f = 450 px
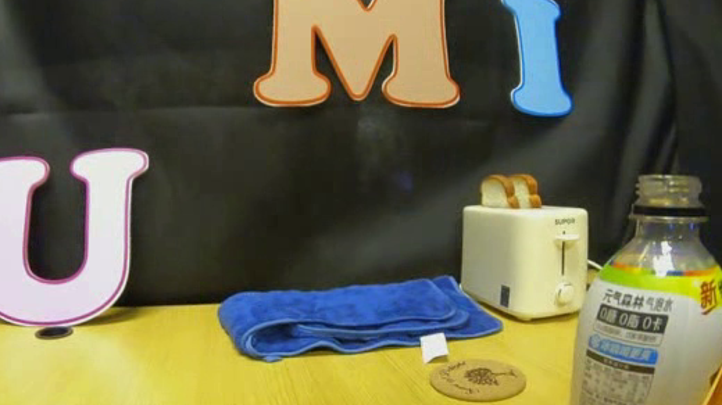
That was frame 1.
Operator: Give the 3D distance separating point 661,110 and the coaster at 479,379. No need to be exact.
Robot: roughly 91 cm
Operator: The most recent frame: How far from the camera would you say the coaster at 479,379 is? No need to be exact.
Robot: roughly 36 cm
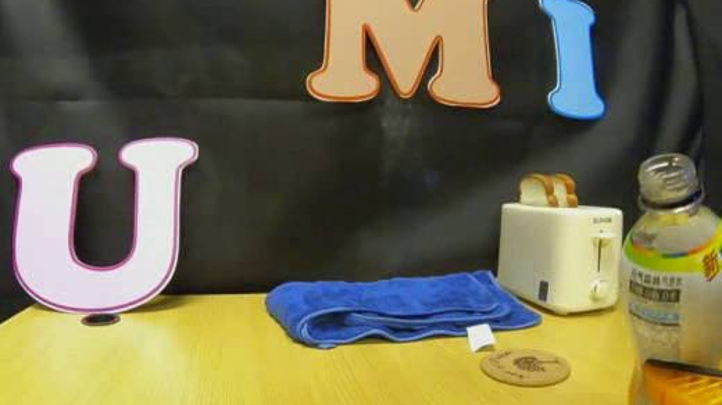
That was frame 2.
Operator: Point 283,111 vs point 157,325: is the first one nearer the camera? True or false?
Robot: false
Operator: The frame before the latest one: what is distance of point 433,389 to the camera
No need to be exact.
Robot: roughly 35 cm
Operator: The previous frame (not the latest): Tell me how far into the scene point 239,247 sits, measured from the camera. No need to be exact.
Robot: roughly 64 cm
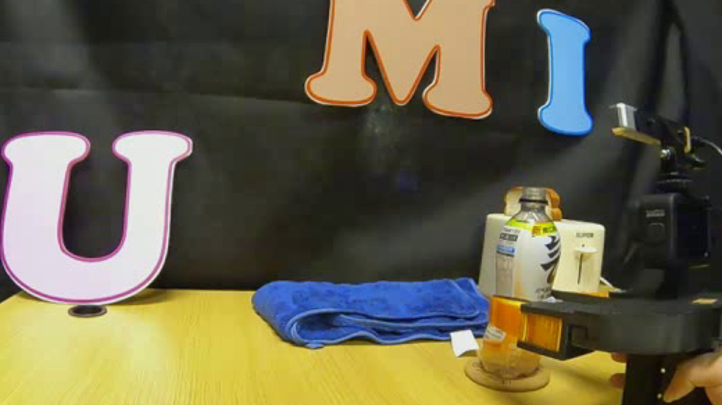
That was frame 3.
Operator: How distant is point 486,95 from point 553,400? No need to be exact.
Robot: roughly 60 cm
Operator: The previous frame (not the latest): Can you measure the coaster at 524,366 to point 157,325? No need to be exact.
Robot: roughly 43 cm
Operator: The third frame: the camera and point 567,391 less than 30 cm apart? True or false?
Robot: false
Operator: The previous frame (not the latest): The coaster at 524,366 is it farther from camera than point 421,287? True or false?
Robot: false
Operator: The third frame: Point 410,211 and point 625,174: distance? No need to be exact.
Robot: roughly 58 cm
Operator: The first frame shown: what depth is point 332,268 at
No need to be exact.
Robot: roughly 69 cm
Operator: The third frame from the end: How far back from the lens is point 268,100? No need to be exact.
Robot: roughly 63 cm
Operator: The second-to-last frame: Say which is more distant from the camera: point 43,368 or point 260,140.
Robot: point 260,140
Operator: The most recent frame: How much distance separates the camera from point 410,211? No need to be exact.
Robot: roughly 74 cm
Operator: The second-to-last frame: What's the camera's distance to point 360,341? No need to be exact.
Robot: roughly 47 cm
